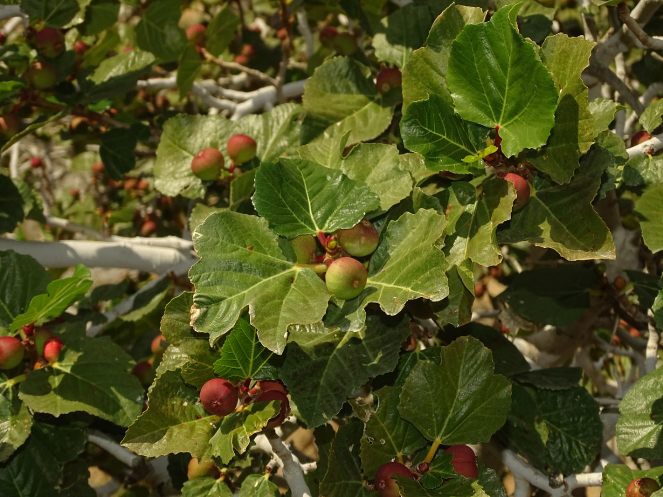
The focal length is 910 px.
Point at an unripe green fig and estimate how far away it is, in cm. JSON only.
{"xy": [346, 278], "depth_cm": 50.9}
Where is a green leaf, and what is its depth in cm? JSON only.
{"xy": [567, 107], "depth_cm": 53.6}
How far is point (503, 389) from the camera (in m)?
0.582
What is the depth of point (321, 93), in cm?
70.7
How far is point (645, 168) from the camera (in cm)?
61.6
